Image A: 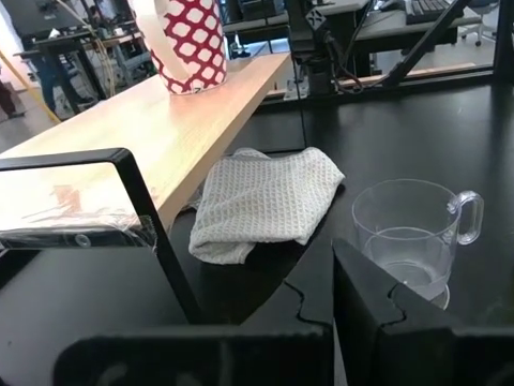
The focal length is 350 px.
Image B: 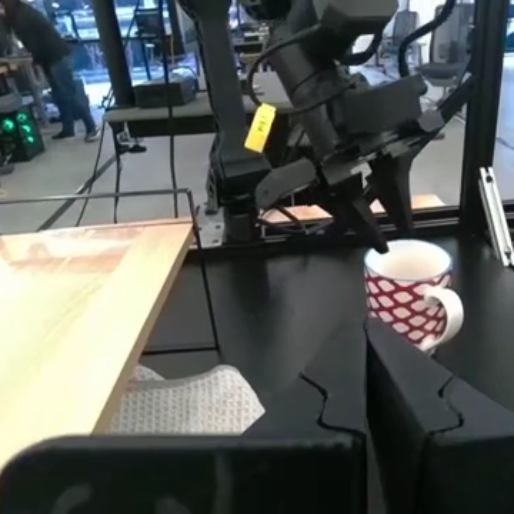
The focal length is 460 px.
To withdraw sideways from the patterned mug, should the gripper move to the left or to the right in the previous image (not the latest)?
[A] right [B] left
[A] right
